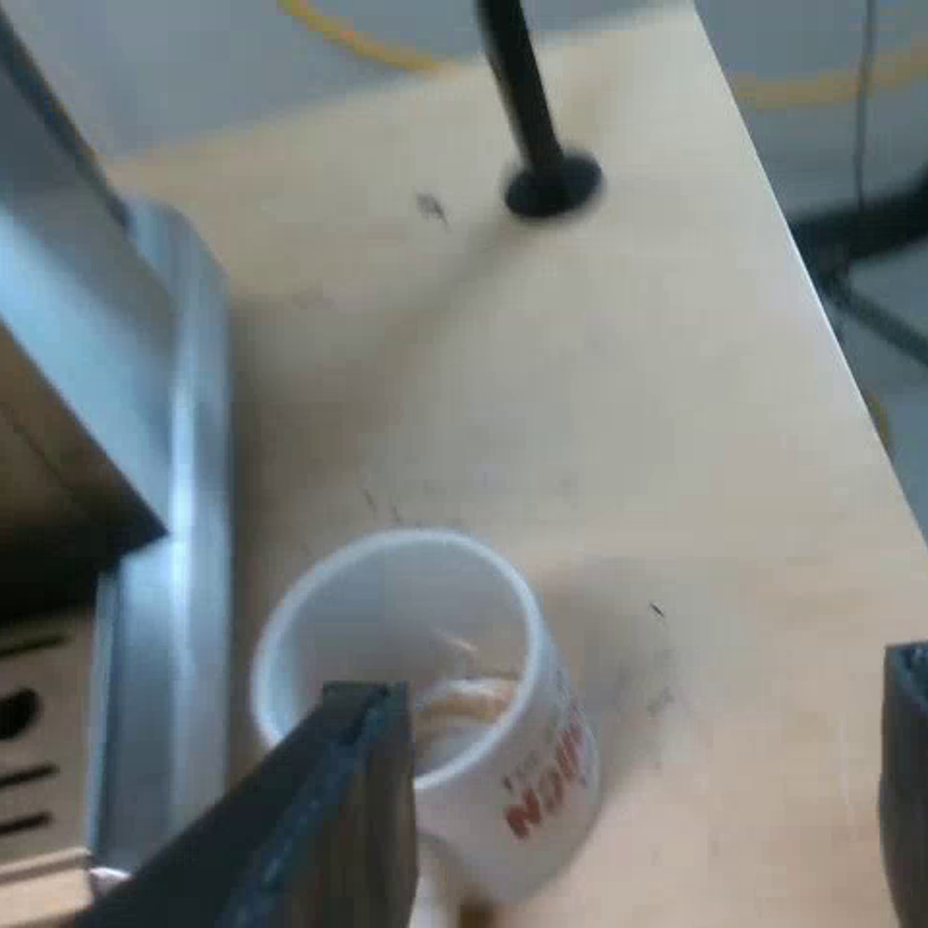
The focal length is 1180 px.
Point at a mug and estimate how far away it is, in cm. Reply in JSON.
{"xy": [524, 754], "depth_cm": 32.8}
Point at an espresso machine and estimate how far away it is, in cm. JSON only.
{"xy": [167, 447], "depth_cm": 43.3}
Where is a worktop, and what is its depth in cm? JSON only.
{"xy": [621, 387], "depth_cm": 50.2}
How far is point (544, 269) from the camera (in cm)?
55.3
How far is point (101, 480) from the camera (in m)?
0.393
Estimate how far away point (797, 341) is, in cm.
50.2
